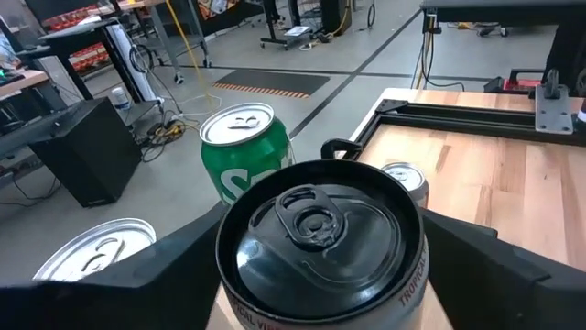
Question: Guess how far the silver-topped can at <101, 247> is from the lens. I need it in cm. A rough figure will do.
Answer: About 13 cm.

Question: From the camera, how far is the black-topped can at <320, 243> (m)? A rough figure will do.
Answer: Somewhere near 0.08 m.

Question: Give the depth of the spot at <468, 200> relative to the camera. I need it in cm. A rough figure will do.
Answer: The camera is 45 cm from the spot at <468, 200>.

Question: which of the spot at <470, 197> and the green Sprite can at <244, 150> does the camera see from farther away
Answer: The spot at <470, 197> lies farther out.

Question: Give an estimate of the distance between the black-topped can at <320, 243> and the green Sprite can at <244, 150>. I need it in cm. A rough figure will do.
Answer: My estimate is 13 cm.

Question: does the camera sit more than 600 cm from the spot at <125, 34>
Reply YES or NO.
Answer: NO.

